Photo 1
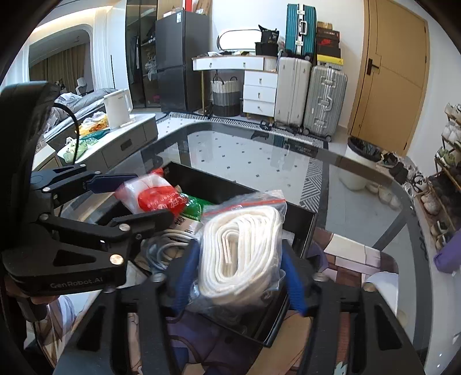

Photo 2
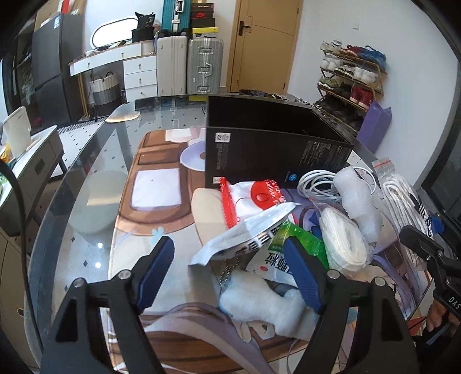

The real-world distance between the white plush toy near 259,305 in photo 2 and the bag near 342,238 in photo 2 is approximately 87 millimeters.
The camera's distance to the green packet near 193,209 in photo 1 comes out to 177 millimeters.
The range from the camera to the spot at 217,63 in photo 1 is 1463 millimeters.
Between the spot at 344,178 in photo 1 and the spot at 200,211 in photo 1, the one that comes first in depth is the spot at 200,211 in photo 1.
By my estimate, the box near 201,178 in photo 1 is 189 millimeters from the camera.
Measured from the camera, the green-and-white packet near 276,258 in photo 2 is 125 millimeters away.
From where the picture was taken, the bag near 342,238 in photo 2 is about 123 millimeters away.
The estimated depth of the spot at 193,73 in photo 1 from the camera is 1693 millimeters.
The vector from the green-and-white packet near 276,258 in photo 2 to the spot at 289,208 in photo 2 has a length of 43 millimeters.
